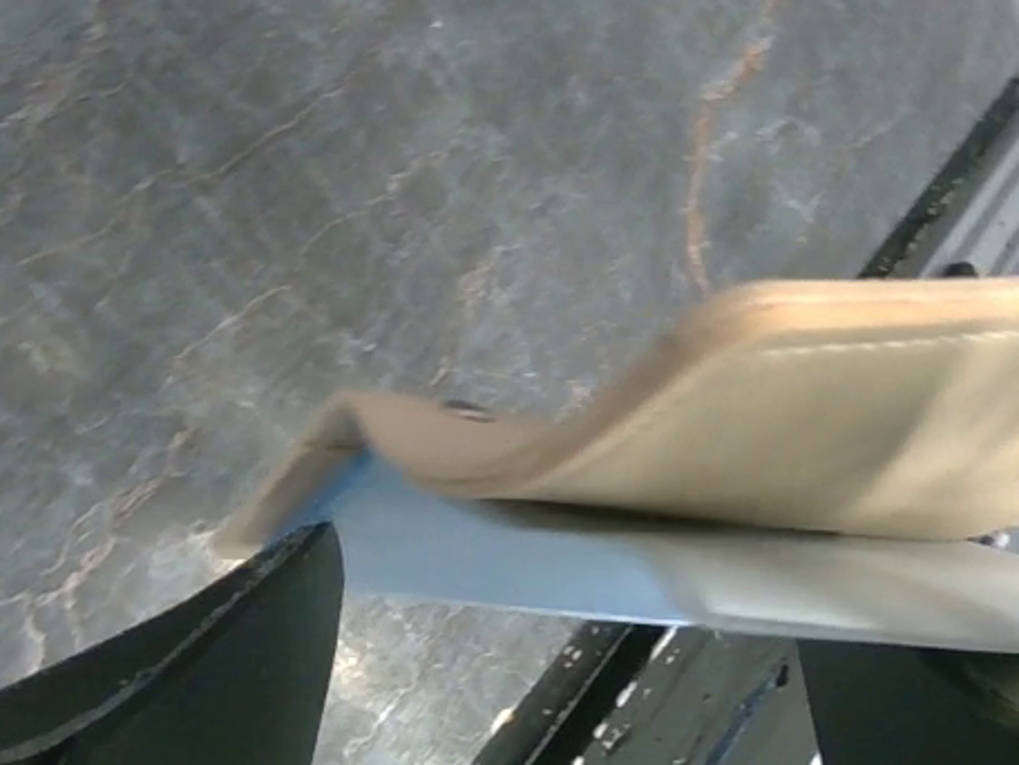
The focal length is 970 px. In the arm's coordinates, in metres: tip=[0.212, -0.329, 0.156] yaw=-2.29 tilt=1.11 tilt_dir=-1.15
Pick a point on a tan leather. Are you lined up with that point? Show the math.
Tan leather: pixel (843, 408)
Going straight down, the gripper lands at: (565, 548)
Error right in the picture ~ -0.028 m (measured in the arm's xy plane; from this camera angle, the point appears right of the landing spot)
Error up in the picture ~ 0.015 m
Picture right, in the arm's axes = (cos(yaw), sin(yaw)) = (cos(-2.29), sin(-2.29)) = (-0.659, -0.752)
Picture up, in the arm's axes = (-sin(yaw), cos(yaw)) = (0.752, -0.659)
Move = error right * picture right + error up * picture up = -0.028 * (-0.659, -0.752) + 0.015 * (0.752, -0.659) = (0.030, 0.011) m
Target = tip + move = (0.212, -0.329) + (0.030, 0.011) = (0.242, -0.318) m
Length of the move = sqrt(0.030**2 + 0.011**2) = 0.032 m
Lined up (within 0.02 m)? 0.032 >= 0.02, so no
